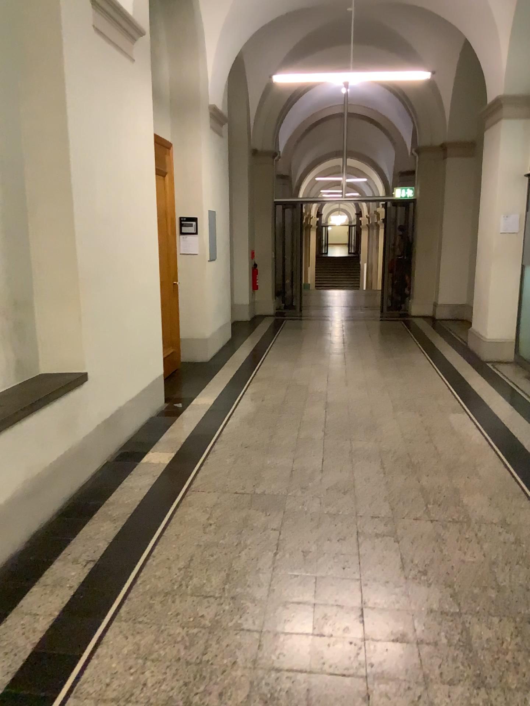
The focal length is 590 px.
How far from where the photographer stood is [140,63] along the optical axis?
4.57 meters

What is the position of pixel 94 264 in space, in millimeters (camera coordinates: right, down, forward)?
(-1104, -523, 3814)

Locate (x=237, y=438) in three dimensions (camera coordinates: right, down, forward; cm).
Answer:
(-20, 70, 443)

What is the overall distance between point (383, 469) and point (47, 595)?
2.19 metres

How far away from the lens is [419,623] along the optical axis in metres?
2.35

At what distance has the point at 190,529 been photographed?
3.10 m

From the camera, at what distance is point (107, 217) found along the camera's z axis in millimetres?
4012

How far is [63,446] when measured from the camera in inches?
133

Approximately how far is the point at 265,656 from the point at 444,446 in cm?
246

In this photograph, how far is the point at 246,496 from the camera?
3.49m

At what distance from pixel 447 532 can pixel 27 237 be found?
2.84m

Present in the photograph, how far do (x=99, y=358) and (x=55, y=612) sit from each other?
183cm

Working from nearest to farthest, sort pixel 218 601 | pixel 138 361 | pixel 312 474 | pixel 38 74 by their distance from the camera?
pixel 218 601 < pixel 38 74 < pixel 312 474 < pixel 138 361

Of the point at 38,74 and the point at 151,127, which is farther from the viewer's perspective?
the point at 151,127

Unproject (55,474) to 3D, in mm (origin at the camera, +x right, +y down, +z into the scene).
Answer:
(-1176, 728, 3311)

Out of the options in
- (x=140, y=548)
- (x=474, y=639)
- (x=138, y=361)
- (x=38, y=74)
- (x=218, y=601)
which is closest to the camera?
(x=474, y=639)

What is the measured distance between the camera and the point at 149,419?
191 inches

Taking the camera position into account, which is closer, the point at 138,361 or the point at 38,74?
the point at 38,74

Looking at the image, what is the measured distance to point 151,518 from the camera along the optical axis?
3.22 meters

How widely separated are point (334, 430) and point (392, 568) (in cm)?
191

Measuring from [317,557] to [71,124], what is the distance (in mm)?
2778

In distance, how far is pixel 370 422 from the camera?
4.78m
